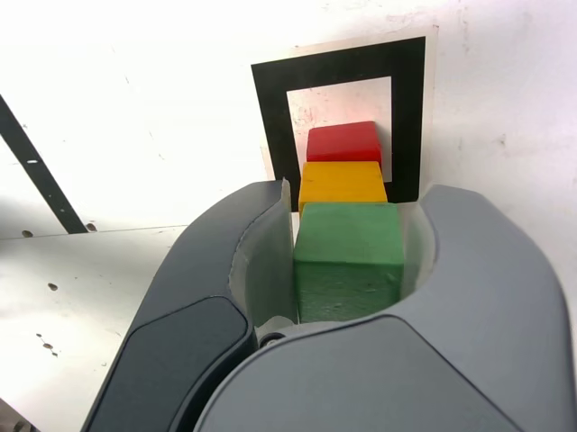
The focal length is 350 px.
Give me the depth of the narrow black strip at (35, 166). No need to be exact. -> Around 26 cm
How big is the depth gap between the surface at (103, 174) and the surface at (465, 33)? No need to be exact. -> Around 8 cm
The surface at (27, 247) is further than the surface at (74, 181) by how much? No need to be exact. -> Around 5 cm
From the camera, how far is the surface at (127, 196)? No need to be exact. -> Around 27 cm
